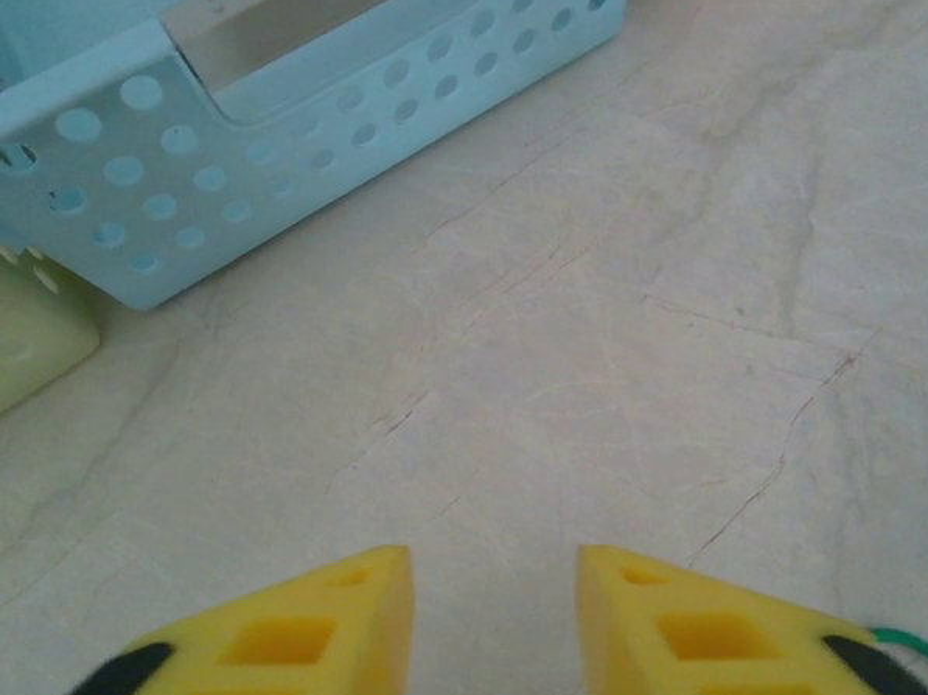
Operator: Which half of the photo should I crop off to remove the part of the blue basket at (x=143, y=178), right or left?
(A) left (B) right
Robot: A
Operator: Which vertical edge of the frame is not the closest one to the pale yellow basket at (x=50, y=333), left or right?
(A) left (B) right
Robot: B
